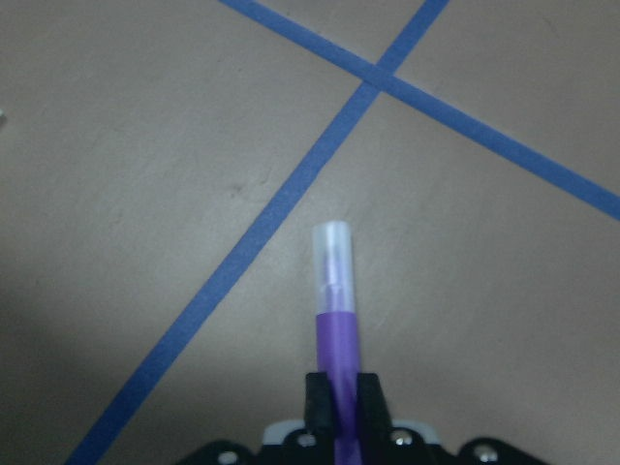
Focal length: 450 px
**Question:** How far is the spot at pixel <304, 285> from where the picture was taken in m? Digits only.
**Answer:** 0.180

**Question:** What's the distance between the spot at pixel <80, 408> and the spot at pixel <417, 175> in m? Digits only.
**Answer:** 0.163

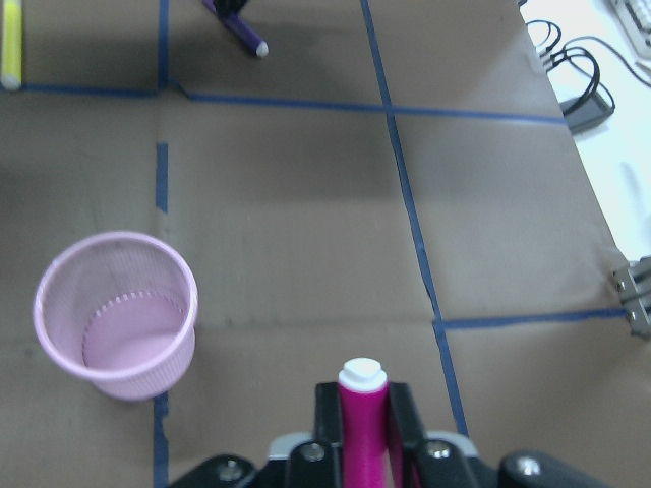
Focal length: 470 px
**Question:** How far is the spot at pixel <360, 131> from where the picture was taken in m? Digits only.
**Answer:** 0.504

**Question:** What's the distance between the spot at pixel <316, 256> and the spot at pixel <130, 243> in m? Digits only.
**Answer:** 0.174

